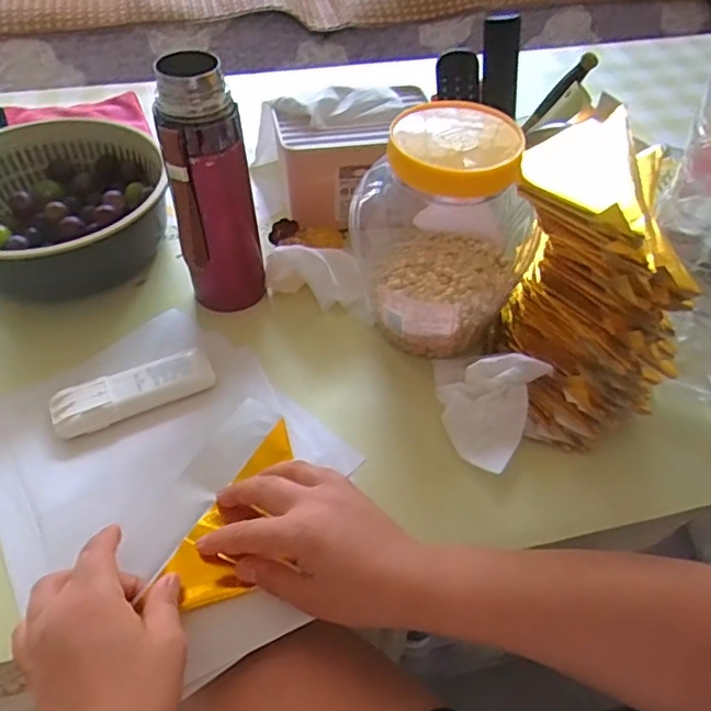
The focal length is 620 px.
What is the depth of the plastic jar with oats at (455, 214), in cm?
50.9
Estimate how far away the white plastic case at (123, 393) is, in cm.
50.2
